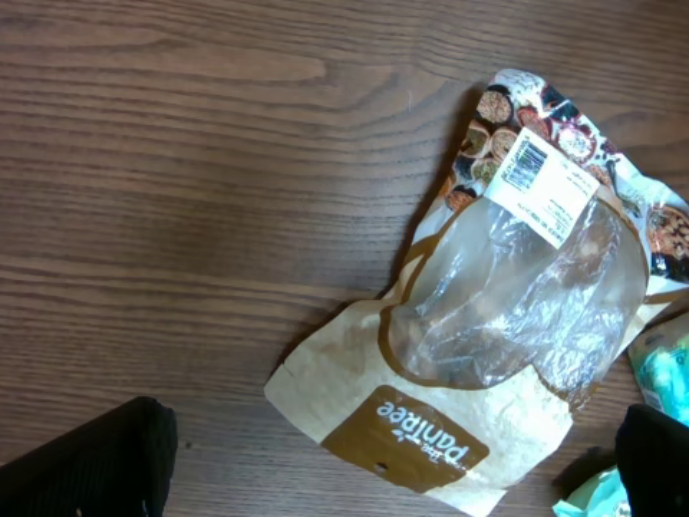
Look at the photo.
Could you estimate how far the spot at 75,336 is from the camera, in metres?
around 0.266 m
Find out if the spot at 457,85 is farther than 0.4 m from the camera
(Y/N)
N
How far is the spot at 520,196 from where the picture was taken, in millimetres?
around 212 mm
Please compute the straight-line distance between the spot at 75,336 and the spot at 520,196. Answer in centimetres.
around 24.4 cm
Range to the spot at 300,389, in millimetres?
around 250 mm
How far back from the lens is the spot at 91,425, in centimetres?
around 8.3 cm
